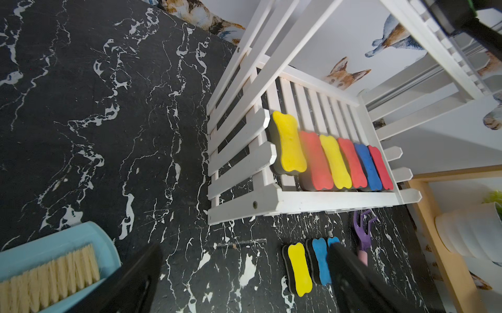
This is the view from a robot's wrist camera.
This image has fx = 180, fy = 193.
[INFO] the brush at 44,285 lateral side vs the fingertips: left
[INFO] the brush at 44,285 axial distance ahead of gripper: 34 mm
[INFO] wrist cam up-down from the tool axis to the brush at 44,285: down: 95 mm
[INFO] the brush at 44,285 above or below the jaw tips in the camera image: below
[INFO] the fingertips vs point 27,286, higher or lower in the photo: higher
